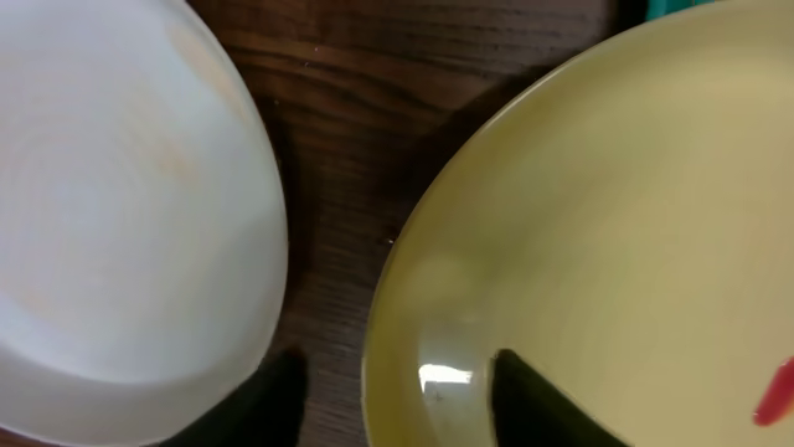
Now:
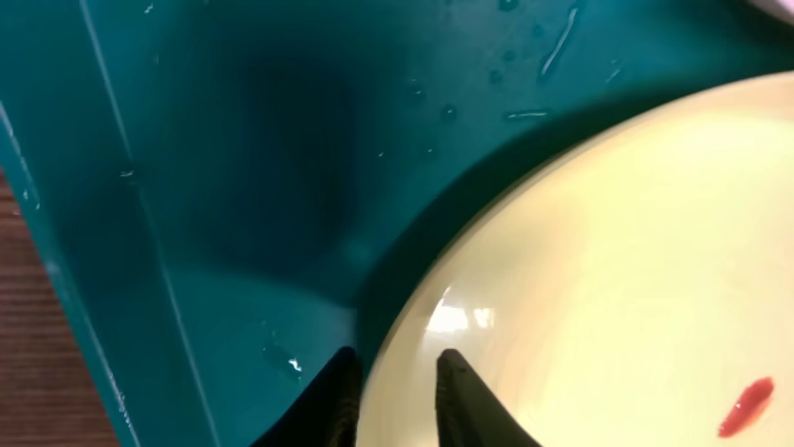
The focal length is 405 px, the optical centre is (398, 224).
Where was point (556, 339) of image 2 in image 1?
out of view
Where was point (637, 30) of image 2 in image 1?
out of view
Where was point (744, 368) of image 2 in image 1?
out of view
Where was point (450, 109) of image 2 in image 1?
out of view
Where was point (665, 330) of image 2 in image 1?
out of view
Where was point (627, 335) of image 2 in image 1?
out of view
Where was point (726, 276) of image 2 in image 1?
out of view
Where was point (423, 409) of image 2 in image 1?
out of view
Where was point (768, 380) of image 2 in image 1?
out of view
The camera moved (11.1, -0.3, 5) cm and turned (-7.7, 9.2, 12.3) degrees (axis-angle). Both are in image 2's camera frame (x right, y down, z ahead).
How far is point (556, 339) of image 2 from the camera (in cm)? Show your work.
In image 1: out of view, so can't triangulate
Depth by eye ~ 11.6 cm
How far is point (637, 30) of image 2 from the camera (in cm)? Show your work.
In image 1: out of view, so can't triangulate
Depth by eye ~ 9.0 cm
